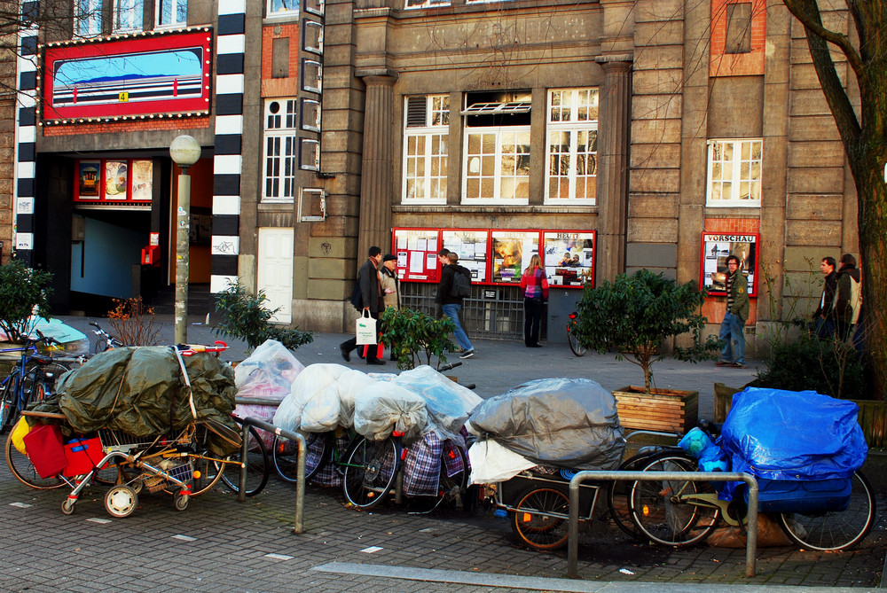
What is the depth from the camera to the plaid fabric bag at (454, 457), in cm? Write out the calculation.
Opposite edges: (448, 440), (456, 474)
Real size parallel to the image plane ≈ 29.6 cm
Size in pixels = sqrt((456 - 448)^2 + (474 - 440)^2) = 35 px
Focal length ≈ 860 px
Distance = focal length * real size / size in pixels = 860 * 29.6 / 35 = 727.3 cm
